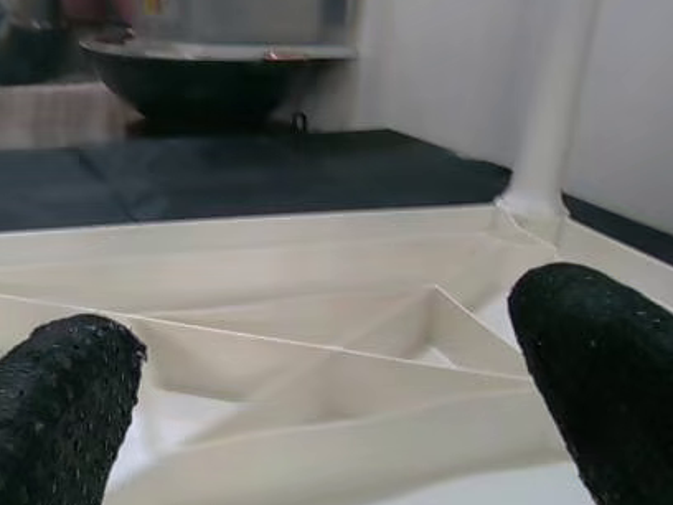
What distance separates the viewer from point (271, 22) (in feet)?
3.08

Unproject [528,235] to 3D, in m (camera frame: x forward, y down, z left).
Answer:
(0.471, -0.012, -0.132)

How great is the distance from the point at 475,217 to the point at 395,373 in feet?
0.75

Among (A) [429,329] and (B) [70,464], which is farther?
(A) [429,329]

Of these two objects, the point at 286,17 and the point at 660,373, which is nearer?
the point at 660,373

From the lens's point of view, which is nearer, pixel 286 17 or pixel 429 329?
pixel 429 329

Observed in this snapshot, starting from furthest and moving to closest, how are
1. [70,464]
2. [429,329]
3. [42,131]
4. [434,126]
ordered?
[42,131] → [434,126] → [429,329] → [70,464]

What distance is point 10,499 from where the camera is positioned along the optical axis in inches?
2.36

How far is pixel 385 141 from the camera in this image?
875mm

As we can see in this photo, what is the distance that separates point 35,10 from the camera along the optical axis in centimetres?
111.7

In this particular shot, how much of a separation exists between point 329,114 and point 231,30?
226 millimetres

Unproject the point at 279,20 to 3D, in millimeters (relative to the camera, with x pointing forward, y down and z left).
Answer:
(945, -323, 80)

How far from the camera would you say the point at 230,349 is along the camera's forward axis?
275mm

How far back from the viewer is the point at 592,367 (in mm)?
84

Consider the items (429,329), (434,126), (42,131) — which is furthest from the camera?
(42,131)

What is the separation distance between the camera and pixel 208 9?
0.89 meters

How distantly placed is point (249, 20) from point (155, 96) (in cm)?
16.8

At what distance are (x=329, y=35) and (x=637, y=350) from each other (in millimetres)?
973

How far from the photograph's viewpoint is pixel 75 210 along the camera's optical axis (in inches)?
21.01

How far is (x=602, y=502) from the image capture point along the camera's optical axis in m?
0.08

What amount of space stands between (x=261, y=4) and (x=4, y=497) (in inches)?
37.01

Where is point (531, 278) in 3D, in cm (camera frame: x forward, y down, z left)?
(10.6, 0.4, -3.0)

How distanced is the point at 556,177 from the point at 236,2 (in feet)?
1.90
